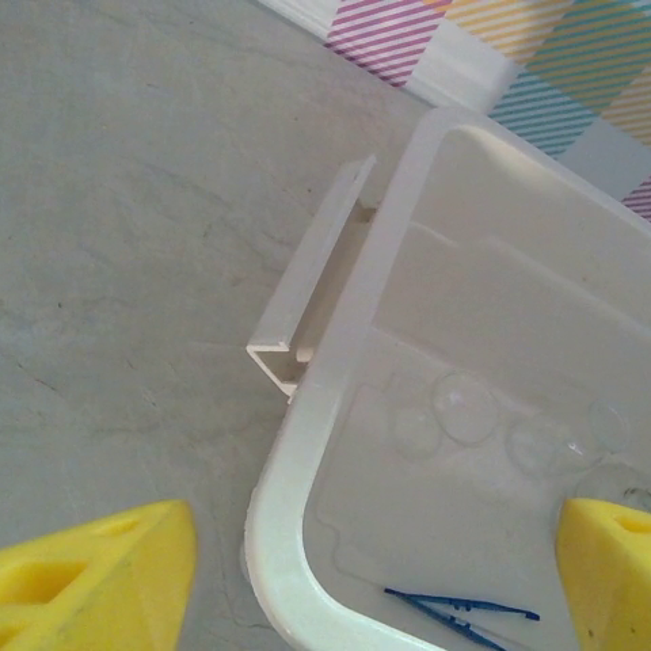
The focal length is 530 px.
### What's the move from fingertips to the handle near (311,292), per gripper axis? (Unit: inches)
Left 0.8 inches, up 0.2 inches, forward 3.7 inches

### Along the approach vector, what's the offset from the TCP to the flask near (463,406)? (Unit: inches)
About 10.0 inches

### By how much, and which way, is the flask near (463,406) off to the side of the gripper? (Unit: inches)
Right 2.6 inches

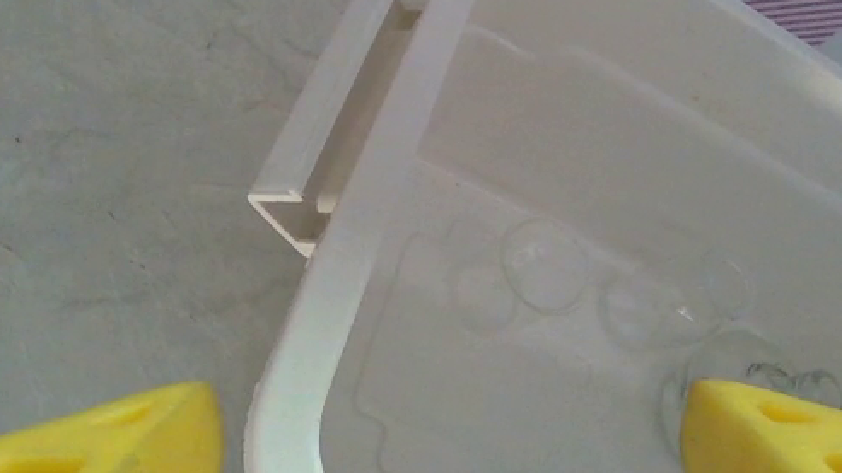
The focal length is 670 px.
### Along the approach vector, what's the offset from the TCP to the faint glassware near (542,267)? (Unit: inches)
About 9.7 inches

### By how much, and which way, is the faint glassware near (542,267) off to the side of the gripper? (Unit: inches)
Right 2.1 inches

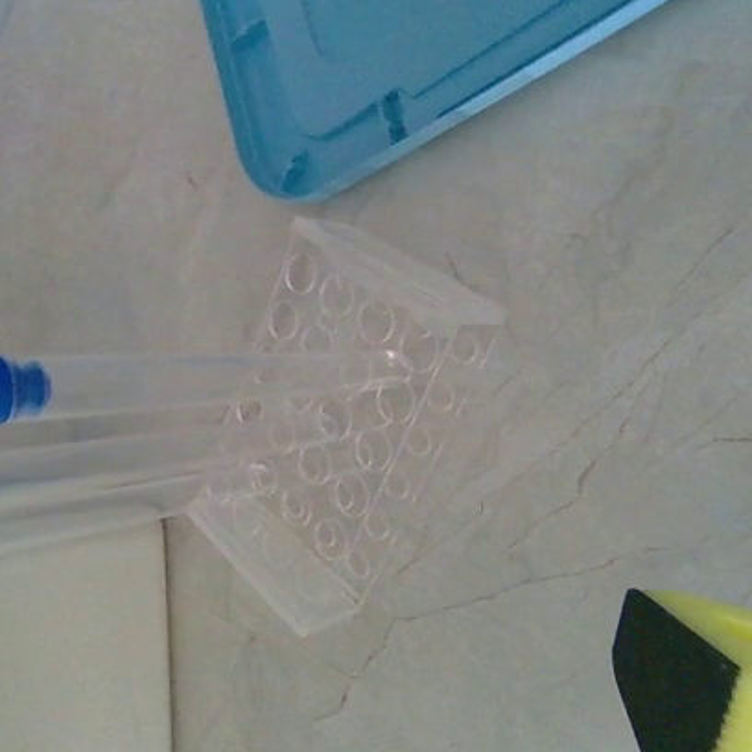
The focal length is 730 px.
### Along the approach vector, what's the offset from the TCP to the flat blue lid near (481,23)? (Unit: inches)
About 7.8 inches

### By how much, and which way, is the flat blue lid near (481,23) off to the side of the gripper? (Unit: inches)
Right 2.5 inches

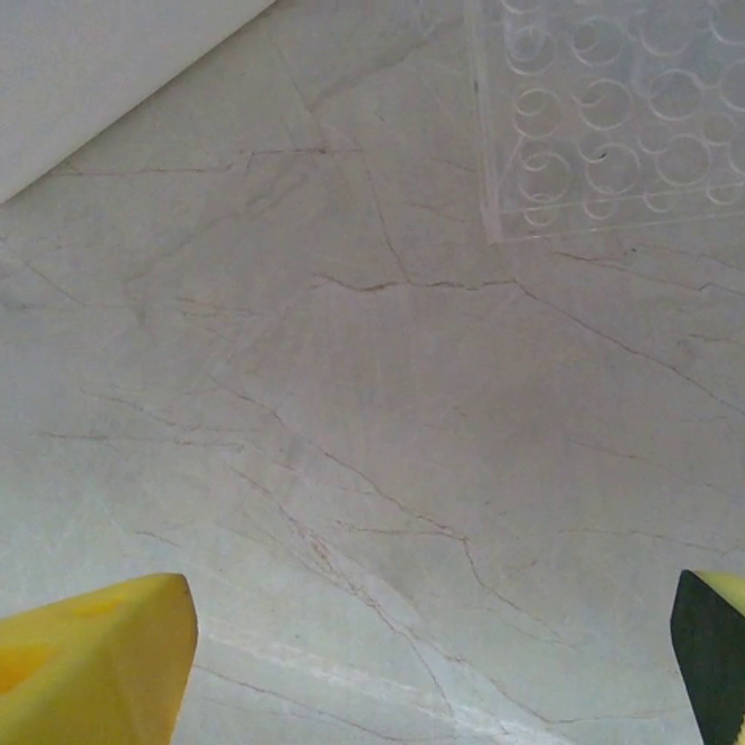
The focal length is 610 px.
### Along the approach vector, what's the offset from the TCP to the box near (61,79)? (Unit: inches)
About 5.9 inches

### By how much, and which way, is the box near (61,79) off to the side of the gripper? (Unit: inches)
Left 4.7 inches

